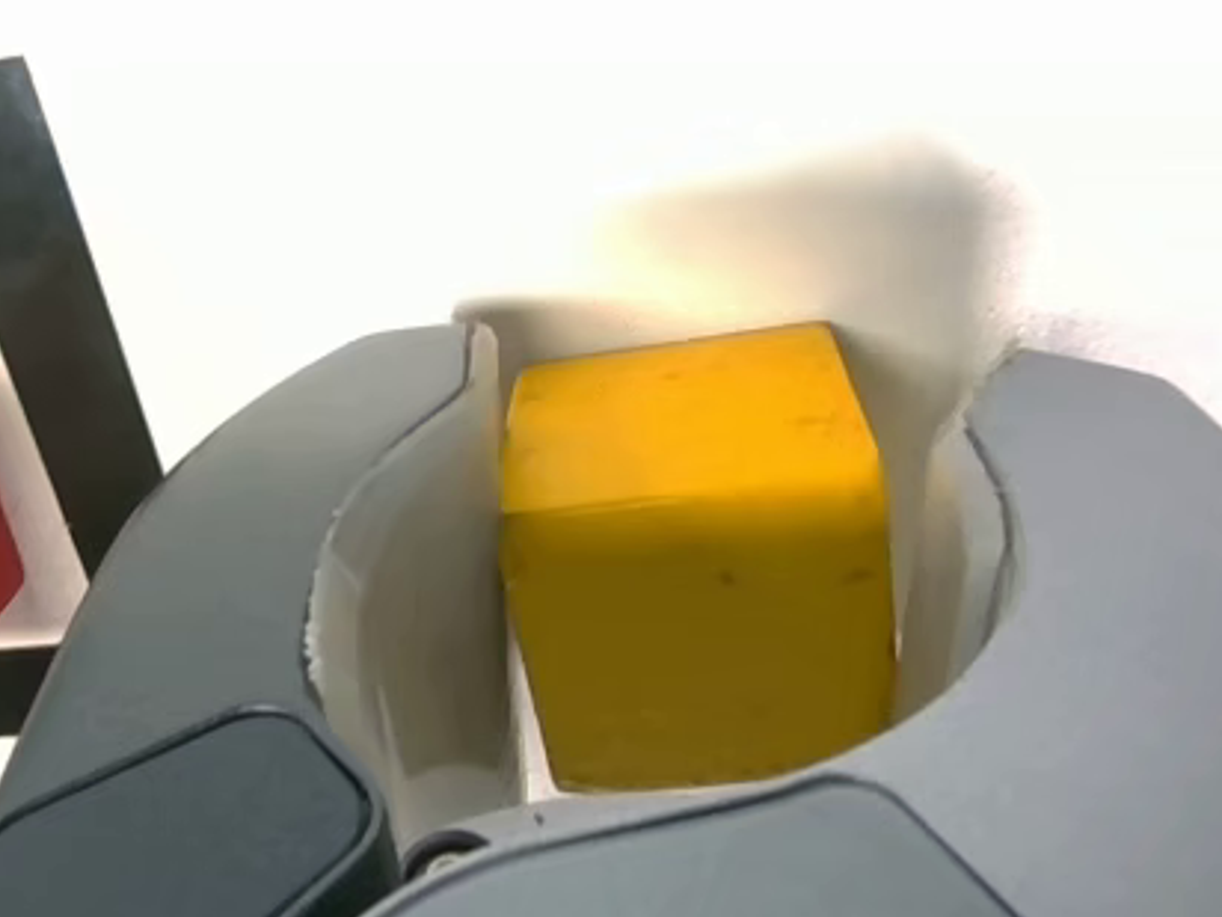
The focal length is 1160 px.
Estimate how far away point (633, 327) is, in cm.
14.9
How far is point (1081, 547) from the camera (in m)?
0.077
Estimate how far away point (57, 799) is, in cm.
7.0
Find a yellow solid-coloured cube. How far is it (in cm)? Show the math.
Location: (698, 595)
Endpoints: (507, 592), (885, 535)
Size in the image = √((885 - 507)² + (592 - 535)²) = 382 px
Real size ≈ 3.8 cm
Distance from the camera = focal length · real size / size in the image = 1160 · 3.8 / 382 = 11.5 cm
